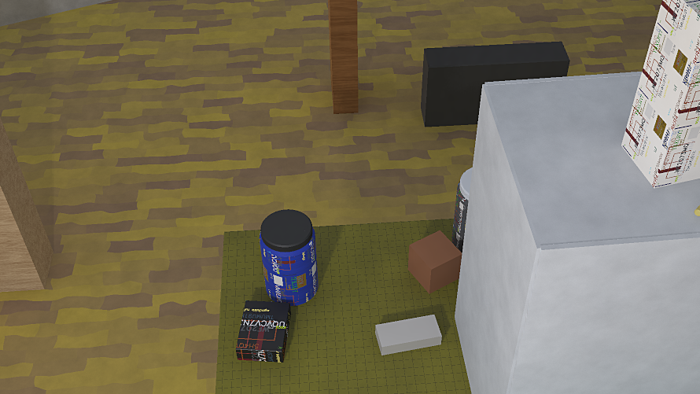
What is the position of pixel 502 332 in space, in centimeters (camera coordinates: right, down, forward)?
(18.2, 16.1, 100.5)

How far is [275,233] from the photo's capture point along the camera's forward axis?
50.14 inches

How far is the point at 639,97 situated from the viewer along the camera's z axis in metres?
0.875

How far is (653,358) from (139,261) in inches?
68.41

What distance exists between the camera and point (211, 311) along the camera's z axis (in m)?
2.302

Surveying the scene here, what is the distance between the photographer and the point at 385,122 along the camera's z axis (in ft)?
9.371

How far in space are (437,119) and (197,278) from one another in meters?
0.970

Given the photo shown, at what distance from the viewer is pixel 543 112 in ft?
3.199

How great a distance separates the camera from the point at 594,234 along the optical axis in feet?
2.755

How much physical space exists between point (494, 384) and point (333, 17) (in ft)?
5.735

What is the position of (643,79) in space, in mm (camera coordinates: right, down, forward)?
(299, -119, 861)

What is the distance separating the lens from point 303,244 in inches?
49.93

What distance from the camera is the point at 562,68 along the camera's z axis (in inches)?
106.04

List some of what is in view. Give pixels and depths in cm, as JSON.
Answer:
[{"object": "block", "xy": [434, 261], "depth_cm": 134.1}, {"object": "box", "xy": [263, 331], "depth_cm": 128.9}, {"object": "jar", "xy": [289, 256], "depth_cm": 126.7}]

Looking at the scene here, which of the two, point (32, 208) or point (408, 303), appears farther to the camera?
point (32, 208)

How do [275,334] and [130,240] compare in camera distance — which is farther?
[130,240]

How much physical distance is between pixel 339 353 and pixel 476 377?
0.717ft

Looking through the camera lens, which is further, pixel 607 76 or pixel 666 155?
pixel 607 76
